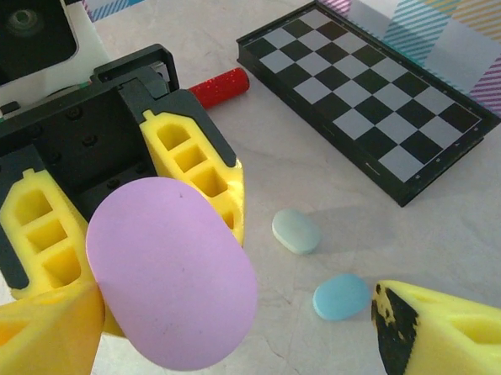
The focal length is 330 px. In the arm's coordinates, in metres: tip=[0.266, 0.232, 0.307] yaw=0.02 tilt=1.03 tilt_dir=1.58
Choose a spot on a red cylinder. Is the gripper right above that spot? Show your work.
Red cylinder: at (231, 84)
Going straight down, the gripper lands at: (237, 299)
Error right in the image ≈ -0.001 m
Error up in the image ≈ 0.367 m
Image right, in the arm's axes = (cos(yaw), sin(yaw)) = (cos(0.02), sin(0.02)) = (1.000, 0.020)
Image up, in the arm's axes = (-sin(yaw), cos(yaw)) = (-0.020, 1.000)
Move = error right × image right + error up × image up = -0.001 × (1.000, 0.020) + 0.367 × (-0.020, 1.000) = (-0.008, 0.367) m
Target = tip + move = (0.266, 0.232) + (-0.008, 0.367) = (0.258, 0.599) m
Length of the move = √((-0.008)² + 0.367²) = 0.367 m
Lined up (within 0.02 m)? 0.367 ≥ 0.02, so no
